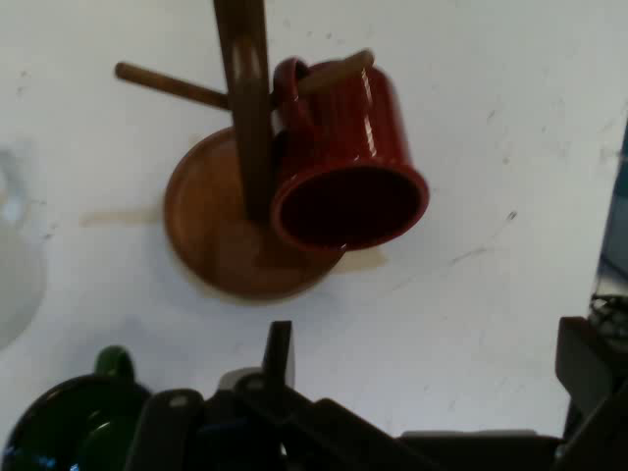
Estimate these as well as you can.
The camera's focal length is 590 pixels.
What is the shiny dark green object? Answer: It looks like a green mug.
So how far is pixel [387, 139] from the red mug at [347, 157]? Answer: 3.2 centimetres.
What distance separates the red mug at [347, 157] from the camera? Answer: 33.2 centimetres.
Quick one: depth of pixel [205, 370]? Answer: 41.3 centimetres.
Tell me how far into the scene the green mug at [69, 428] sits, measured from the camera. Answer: 36.3 centimetres.
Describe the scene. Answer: A red mug hangs on a wooden stand with a round base, on a scuffed white surface. A dark green mug and a pale, blurry object are partly visible at the left. Black gripper parts show along the bottom edge.
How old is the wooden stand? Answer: I can't tell the wooden stand's age from the photo.
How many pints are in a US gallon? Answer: There are 8 US pints in a US gallon.
